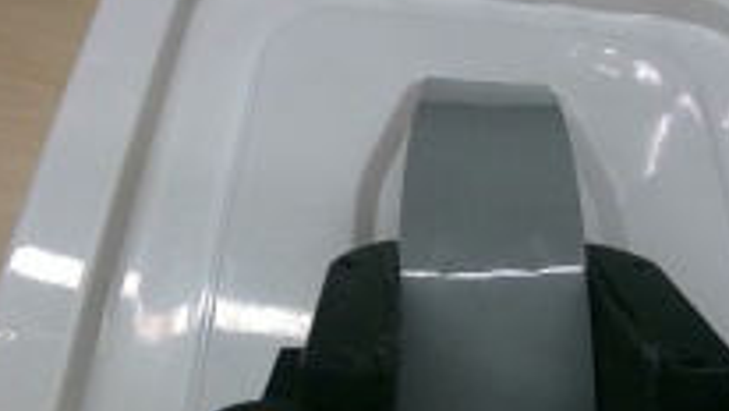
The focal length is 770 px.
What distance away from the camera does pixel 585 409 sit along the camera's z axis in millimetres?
90

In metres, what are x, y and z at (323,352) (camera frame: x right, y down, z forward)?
(-0.004, 0.015, 0.078)

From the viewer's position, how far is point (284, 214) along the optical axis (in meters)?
0.217

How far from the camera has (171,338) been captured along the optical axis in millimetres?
198

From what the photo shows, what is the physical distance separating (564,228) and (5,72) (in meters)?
0.246

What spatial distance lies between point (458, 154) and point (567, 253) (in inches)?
1.20

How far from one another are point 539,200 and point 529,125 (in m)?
0.026

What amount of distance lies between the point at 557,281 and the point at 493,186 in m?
0.023

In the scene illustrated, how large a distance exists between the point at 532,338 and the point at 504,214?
2.1cm

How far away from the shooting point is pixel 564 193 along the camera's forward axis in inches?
4.40

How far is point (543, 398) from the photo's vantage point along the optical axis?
3.57 inches

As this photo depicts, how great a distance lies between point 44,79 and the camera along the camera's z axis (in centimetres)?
28.6

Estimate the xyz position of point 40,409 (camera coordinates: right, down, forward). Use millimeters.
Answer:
(-74, 47, 178)

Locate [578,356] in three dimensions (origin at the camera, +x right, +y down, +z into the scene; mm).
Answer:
(26, 18, 92)

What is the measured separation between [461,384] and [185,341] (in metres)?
0.121

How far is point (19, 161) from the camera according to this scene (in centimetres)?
26.7

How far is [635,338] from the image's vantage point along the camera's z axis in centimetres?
8.0

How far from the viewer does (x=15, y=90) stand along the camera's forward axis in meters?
0.284
